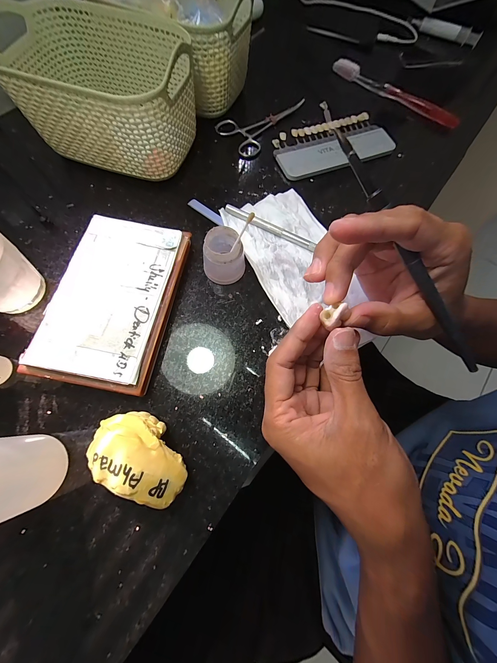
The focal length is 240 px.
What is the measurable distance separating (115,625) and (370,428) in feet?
0.657

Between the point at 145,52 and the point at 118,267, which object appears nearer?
the point at 118,267

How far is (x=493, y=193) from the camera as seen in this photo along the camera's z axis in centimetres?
102.1

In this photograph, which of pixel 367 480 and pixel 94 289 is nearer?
pixel 367 480

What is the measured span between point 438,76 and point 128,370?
64.5 cm

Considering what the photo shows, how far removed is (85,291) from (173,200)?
5.41 inches

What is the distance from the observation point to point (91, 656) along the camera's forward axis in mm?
149

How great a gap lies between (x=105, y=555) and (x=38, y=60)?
451 millimetres

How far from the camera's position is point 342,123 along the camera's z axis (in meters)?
0.310

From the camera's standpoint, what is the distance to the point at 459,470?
21.1cm

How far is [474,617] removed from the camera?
14.3 centimetres

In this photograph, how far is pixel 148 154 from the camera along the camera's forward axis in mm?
237

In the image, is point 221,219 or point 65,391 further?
point 221,219

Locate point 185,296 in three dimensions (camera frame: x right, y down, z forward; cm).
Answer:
(-5.9, -3.3, 23.2)

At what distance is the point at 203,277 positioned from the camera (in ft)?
0.785

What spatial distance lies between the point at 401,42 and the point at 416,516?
2.291 ft

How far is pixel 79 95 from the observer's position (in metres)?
0.198

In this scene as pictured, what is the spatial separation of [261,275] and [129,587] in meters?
0.251

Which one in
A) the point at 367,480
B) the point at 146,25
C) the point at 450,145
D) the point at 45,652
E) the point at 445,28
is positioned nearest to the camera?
the point at 367,480

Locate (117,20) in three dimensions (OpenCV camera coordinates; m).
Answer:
(-0.127, -0.303, 0.238)

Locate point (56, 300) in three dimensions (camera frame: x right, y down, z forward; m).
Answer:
(-0.159, -0.026, 0.202)

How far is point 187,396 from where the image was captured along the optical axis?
202mm

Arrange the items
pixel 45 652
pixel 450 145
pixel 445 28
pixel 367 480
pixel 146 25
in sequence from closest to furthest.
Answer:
pixel 367 480
pixel 45 652
pixel 146 25
pixel 450 145
pixel 445 28
